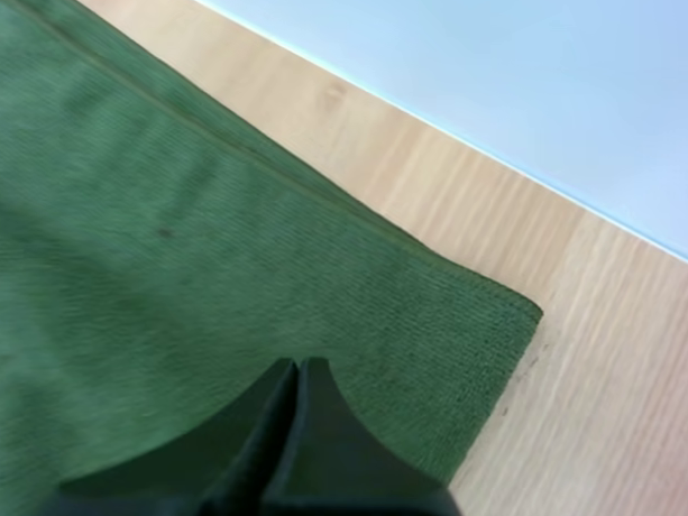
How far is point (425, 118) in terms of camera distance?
204 millimetres

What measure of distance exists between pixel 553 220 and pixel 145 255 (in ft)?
0.595

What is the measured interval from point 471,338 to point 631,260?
7.7 centimetres

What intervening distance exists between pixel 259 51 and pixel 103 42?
0.084 m

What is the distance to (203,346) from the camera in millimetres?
183

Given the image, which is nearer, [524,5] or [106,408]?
[106,408]

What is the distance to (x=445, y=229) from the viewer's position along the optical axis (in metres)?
0.191

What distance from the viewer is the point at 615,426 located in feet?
0.542

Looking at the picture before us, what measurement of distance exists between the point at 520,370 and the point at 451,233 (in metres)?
0.063

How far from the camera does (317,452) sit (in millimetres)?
65

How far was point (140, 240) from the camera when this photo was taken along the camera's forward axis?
0.197 metres

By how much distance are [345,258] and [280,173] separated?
2.01 inches

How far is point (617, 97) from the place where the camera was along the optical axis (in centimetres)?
19.7

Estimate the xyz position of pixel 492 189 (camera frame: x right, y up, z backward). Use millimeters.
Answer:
(67, 31, -194)

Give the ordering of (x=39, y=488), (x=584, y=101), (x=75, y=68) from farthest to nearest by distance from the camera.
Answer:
1. (x=75, y=68)
2. (x=584, y=101)
3. (x=39, y=488)

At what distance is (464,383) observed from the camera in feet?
0.562

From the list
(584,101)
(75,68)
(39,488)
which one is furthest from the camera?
(75,68)

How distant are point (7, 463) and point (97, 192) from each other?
0.389ft

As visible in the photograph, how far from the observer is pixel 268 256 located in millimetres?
191

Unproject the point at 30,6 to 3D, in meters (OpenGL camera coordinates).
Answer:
(-0.170, 0.137, -0.238)

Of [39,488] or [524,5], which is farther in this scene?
[524,5]

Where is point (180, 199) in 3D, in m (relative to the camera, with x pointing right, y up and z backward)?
(-0.075, 0.027, -0.201)
